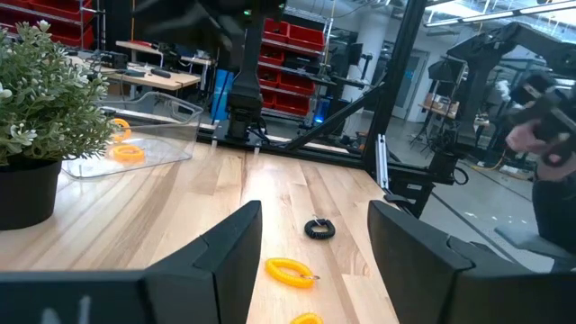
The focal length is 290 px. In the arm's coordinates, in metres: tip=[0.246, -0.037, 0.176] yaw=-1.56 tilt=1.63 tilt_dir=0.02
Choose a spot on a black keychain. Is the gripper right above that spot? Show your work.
Black keychain: at (319, 229)
Where the gripper would land: below the image
Error right in the image ≈ 0.075 m
Error up in the image ≈ 0.319 m
Image right, in the arm's axes = (cos(yaw), sin(yaw)) = (cos(-1.56), sin(-1.56)) = (0.011, -1.000)
Image up, in the arm's axes = (-sin(yaw), cos(yaw)) = (1.000, 0.011)
Move = error right × image right + error up × image up = 0.075 × (0.011, -1.000) + 0.319 × (1.000, 0.011) = (0.320, -0.071) m
Target = tip + move = (0.246, -0.037) + (0.320, -0.071) = (0.566, -0.108) m
Length of the move = √(0.320² + (-0.071)²) = 0.328 m
Lined up (within 0.02 m)? 0.328 ≥ 0.02, so no
